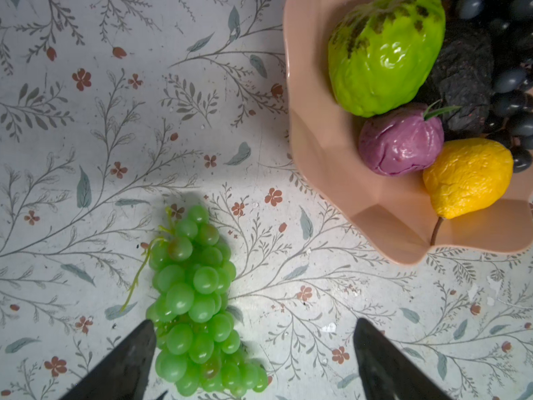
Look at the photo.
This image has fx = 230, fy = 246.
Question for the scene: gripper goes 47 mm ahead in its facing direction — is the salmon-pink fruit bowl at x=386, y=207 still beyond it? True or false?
true
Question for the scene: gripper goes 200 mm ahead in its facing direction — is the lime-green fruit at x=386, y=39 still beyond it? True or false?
false
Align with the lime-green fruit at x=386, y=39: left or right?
Easy: right.
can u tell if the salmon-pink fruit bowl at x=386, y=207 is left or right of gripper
For the salmon-pink fruit bowl at x=386, y=207, it's right.
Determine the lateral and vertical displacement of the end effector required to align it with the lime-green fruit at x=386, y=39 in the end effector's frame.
The gripper should go 84 mm right and 109 mm up.
